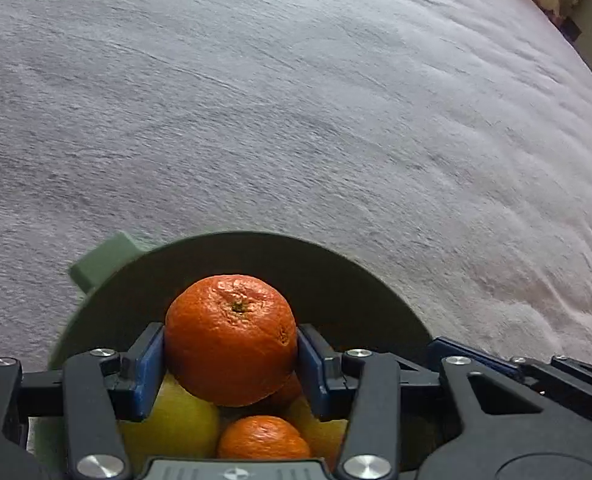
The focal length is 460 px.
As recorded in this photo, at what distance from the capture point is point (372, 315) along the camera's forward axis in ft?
0.78

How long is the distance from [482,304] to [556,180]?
294 millimetres

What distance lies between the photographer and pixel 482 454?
6.4 centimetres

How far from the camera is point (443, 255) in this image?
37.0 centimetres

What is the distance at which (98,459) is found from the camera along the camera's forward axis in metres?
0.06

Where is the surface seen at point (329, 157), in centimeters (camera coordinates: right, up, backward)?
(2.9, 7.0, -38.1)

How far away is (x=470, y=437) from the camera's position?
69 millimetres

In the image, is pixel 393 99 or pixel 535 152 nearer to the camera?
pixel 393 99

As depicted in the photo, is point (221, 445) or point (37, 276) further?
point (37, 276)

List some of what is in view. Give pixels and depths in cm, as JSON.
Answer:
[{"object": "orange mandarin", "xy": [231, 347], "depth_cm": 12.8}, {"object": "green bowl", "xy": [251, 259], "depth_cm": 22.2}]

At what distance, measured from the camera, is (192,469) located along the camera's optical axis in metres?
0.06

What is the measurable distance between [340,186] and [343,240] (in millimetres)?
52

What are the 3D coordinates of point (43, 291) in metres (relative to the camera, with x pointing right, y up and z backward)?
(-0.142, -0.030, -0.228)

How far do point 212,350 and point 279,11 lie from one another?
1.593 feet

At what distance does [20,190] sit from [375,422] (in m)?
0.27

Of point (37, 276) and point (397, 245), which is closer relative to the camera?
point (37, 276)

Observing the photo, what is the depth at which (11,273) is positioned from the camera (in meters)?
0.22

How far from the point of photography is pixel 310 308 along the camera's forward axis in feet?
0.80
